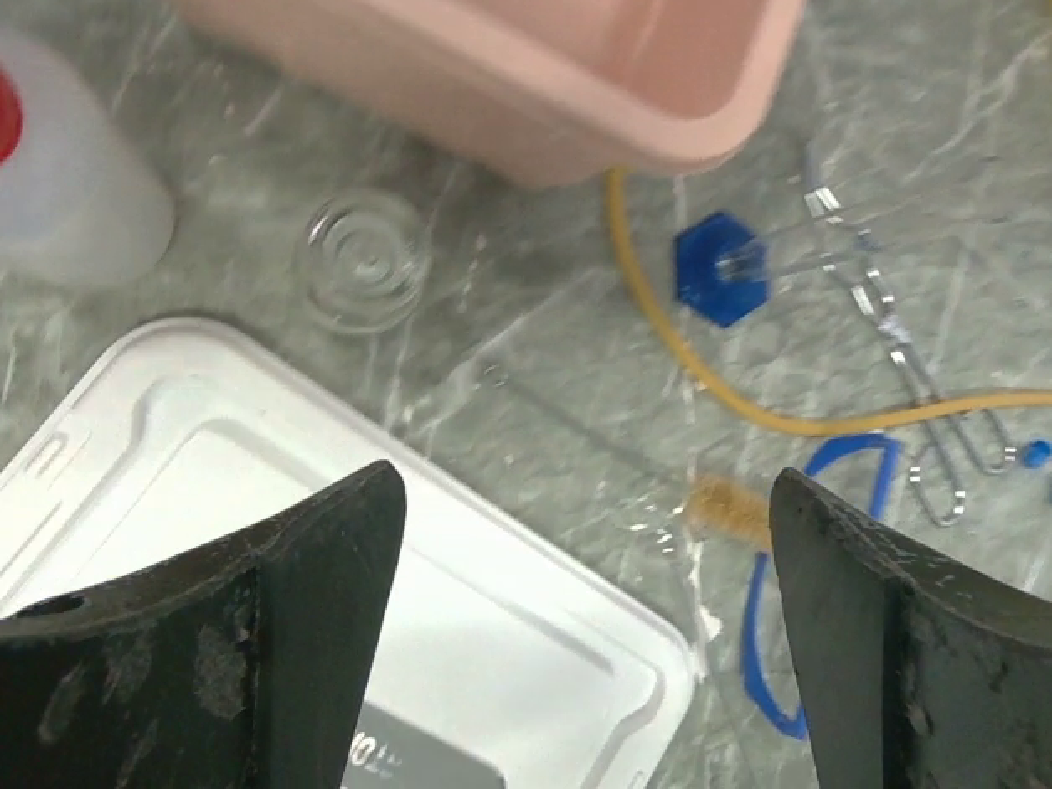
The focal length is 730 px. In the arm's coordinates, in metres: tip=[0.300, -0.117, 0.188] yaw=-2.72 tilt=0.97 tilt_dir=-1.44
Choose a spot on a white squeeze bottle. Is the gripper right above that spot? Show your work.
White squeeze bottle: pixel (37, 195)
Spot straight below the gripper: (443, 440)
Offset right in the picture ≈ -0.118 m
Offset up in the picture ≈ 0.066 m
Picture right, in the arm's axes = (cos(yaw), sin(yaw)) = (cos(-2.72), sin(-2.72)) = (-0.912, -0.409)
Picture up, in the arm's axes = (-sin(yaw), cos(yaw)) = (0.409, -0.912)
Move = offset right * picture right + offset up * picture up = -0.118 * (-0.912, -0.409) + 0.066 * (0.409, -0.912) = (0.135, -0.012) m
New position = tip + move = (0.300, -0.117) + (0.135, -0.012) = (0.435, -0.129) m
Distance to move = sqrt(0.135^2 + (-0.012)^2) = 0.136 m
Lined up (within 0.02 m)? 0.136 >= 0.02, so no
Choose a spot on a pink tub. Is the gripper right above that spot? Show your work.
Pink tub: pixel (565, 81)
Spot straight below the gripper: (443, 440)
Offset right in the picture ≈ 0.005 m
Offset up in the picture ≈ 0.097 m
Picture right, in the arm's axes = (cos(yaw), sin(yaw)) = (cos(-2.72), sin(-2.72)) = (-0.912, -0.409)
Picture up, in the arm's axes = (-sin(yaw), cos(yaw)) = (0.409, -0.912)
Move = offset right * picture right + offset up * picture up = 0.005 * (-0.912, -0.409) + 0.097 * (0.409, -0.912) = (0.035, -0.091) m
New position = tip + move = (0.300, -0.117) + (0.035, -0.091) = (0.335, -0.208) m
Distance to move = sqrt(0.035^2 + (-0.091)^2) = 0.097 m
Lined up (within 0.02 m)? 0.097 >= 0.02, so no
